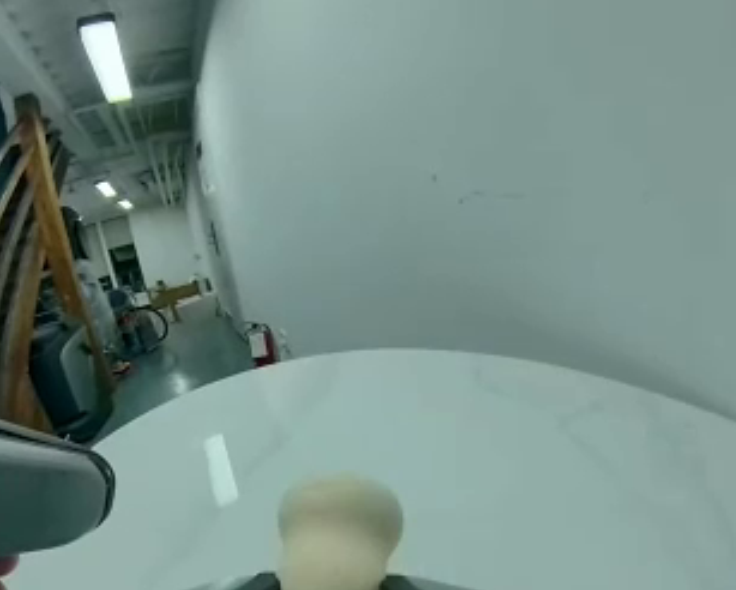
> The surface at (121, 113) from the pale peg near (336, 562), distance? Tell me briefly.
Best guess: 408 cm.
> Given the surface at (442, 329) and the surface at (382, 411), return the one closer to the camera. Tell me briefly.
Closer: the surface at (382, 411)
